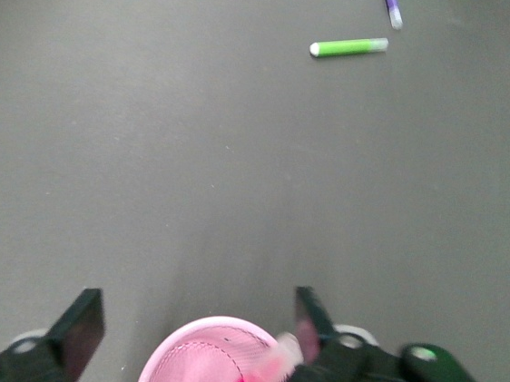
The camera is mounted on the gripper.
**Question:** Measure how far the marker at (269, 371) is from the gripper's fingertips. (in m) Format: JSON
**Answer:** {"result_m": 0.070}

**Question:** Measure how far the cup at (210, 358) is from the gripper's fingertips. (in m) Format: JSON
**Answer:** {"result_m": 0.128}

